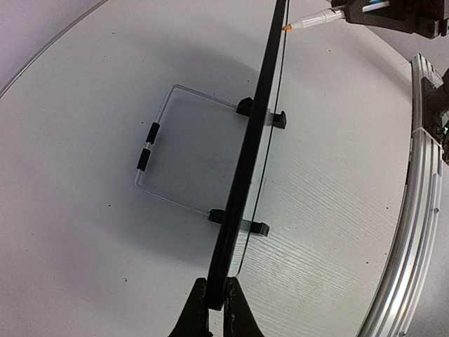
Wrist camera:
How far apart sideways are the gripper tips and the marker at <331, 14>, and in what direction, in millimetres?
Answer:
right by 81
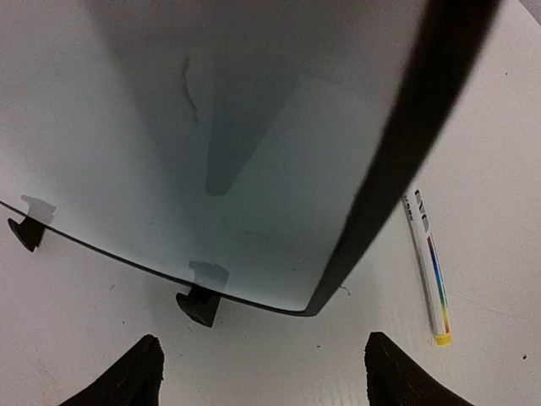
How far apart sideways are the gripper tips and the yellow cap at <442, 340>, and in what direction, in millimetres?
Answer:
right by 103
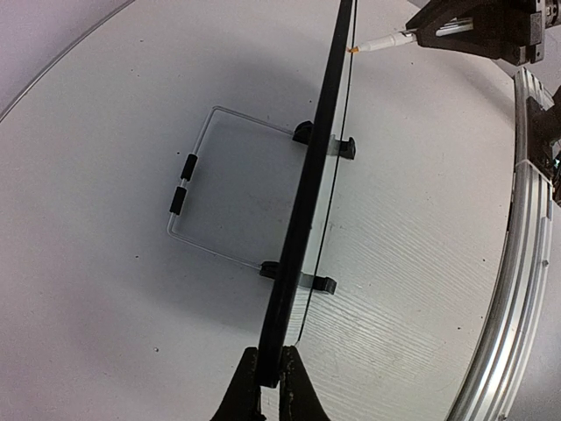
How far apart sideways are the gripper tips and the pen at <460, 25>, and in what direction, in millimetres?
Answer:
right by 144
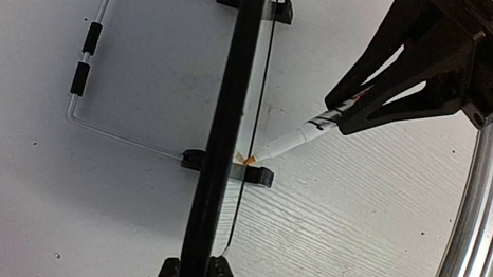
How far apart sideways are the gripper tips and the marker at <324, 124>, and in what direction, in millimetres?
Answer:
right by 66
